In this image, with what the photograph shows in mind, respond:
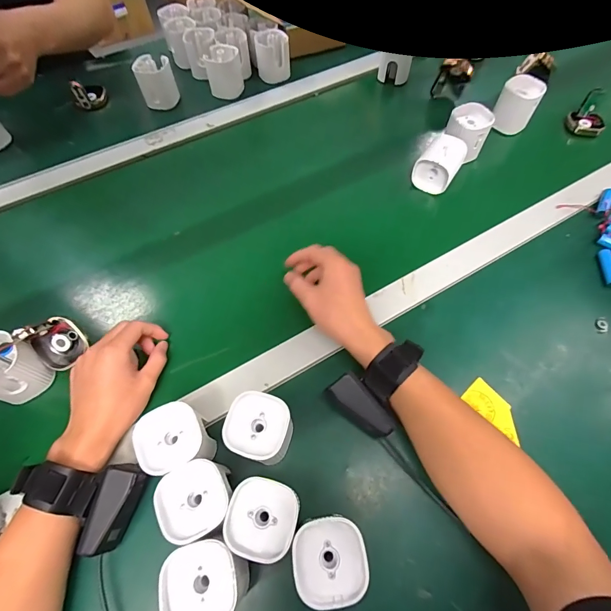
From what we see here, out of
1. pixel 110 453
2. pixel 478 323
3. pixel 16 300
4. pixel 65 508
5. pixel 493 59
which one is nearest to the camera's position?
pixel 65 508

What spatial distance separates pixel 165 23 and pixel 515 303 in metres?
0.778

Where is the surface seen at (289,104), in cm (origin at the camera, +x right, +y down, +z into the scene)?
(-3.0, -37.5, 66.0)

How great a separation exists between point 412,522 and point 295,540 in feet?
0.441

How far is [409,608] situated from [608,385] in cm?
31.1

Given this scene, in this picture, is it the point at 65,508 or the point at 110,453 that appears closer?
the point at 65,508

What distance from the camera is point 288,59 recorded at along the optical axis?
656 mm

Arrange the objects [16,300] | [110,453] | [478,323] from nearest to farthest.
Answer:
[110,453] < [478,323] < [16,300]

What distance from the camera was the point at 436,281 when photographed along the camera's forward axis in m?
0.448

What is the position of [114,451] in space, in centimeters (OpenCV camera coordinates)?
(-18.7, 14.4, 34.7)

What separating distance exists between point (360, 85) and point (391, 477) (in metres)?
0.685

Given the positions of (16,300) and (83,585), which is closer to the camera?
(83,585)

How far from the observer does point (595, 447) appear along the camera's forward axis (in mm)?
364

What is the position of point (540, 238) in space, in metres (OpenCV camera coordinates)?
(0.319, -0.091, 0.481)

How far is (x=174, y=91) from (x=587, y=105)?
0.710 meters

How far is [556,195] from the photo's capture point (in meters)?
0.519

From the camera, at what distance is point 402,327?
16.87 inches

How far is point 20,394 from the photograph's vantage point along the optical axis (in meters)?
0.376

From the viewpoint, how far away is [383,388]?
342mm

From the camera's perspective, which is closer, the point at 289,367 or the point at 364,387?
the point at 364,387

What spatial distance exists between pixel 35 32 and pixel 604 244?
89.1 cm

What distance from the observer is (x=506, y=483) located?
0.282 m

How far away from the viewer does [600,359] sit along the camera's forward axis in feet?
1.328
